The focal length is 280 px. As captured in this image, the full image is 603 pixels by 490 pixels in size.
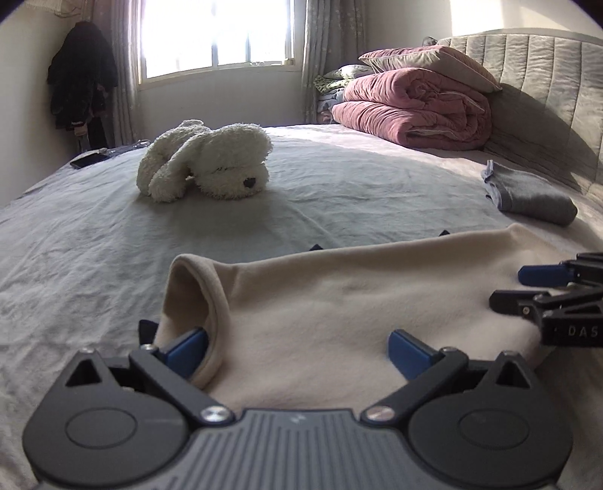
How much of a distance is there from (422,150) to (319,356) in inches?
35.32

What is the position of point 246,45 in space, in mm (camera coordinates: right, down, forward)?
(-451, -1965, 1926)

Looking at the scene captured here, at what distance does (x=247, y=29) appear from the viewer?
6.019 ft

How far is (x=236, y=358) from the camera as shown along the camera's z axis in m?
0.14

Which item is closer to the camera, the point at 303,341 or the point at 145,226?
the point at 303,341

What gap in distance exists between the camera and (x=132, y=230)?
1.053 ft

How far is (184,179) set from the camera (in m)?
0.41

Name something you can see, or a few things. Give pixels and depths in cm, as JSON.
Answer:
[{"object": "grey bed sheet", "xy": [113, 234], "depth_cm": 31.4}, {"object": "cream fleece garment", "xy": [339, 302], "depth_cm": 17.9}, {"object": "white plush dog", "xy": [208, 162], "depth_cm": 37.9}, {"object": "folded grey garment", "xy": [531, 194], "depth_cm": 35.5}, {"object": "phone", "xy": [89, 158], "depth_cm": 103.8}, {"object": "pink folded duvet", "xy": [413, 104], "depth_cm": 82.1}]

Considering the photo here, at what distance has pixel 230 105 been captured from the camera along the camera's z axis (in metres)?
2.08

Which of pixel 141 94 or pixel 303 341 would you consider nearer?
pixel 303 341

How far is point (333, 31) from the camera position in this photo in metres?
1.76

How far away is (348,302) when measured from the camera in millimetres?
179

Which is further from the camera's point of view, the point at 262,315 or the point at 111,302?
the point at 111,302

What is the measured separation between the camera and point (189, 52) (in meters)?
1.83

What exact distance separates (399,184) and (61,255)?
1.782ft

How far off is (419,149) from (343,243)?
0.76 m

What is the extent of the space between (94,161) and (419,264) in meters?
1.41

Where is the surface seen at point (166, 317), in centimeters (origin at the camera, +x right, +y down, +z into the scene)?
(-8.1, 3.3, 15.9)
